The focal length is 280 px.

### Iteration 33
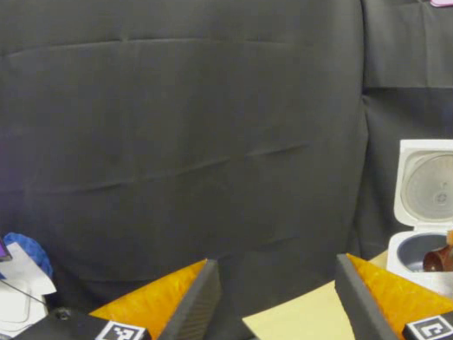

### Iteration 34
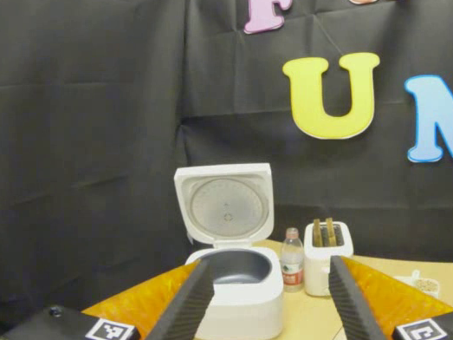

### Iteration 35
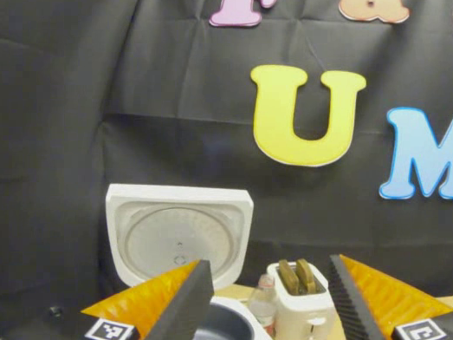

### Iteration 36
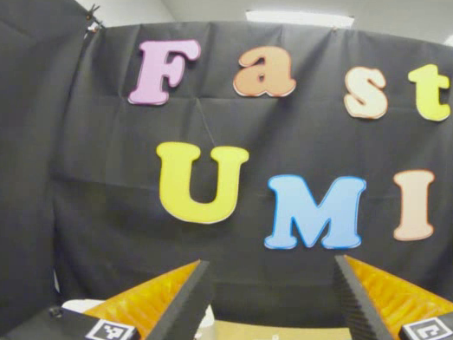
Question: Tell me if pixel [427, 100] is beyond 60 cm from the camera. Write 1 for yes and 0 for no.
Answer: 1

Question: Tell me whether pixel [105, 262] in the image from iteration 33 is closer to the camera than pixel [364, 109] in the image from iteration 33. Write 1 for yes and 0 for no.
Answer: 1

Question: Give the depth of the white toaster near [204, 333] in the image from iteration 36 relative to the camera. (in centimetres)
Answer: 69.1 cm

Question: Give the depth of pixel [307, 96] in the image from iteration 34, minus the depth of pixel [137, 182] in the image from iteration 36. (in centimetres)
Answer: -15.9 cm

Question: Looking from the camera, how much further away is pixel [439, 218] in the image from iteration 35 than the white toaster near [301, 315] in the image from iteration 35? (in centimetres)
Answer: 19.9 cm

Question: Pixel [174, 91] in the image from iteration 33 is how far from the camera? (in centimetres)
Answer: 75.0 cm

